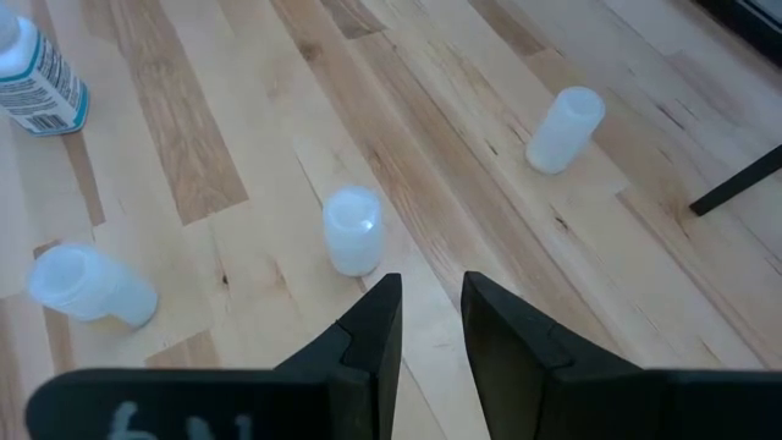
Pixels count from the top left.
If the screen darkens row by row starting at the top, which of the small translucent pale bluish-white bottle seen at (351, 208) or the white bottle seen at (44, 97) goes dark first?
the white bottle
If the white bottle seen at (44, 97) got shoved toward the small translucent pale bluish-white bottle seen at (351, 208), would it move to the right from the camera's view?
yes
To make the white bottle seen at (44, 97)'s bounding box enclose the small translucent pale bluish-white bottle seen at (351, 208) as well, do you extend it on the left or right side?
right
